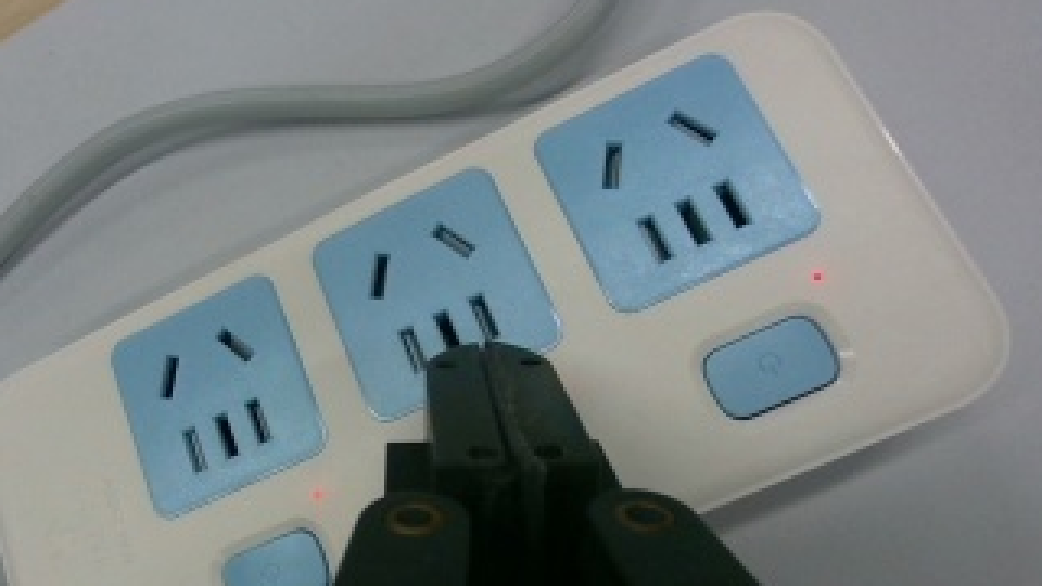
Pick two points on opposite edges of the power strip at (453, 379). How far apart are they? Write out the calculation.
Real span ≈ 16.3 cm
Edges: (7, 571), (917, 181)
Span in the image = √((917 − 7)² + (571 − 181)²) = 990 px
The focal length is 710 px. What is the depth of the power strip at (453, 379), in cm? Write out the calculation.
Distance from the camera = focal length × real span ÷ span in the image = 710 × 16.3 ÷ 990 = 11.7 cm
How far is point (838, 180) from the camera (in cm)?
10.6
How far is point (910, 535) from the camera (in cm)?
12.2
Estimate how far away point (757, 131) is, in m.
0.11
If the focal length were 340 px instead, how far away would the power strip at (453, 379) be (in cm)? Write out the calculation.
Distance from the camera = focal length × real span ÷ span in the image = 340 × 16.3 ÷ 990 = 5.6 cm
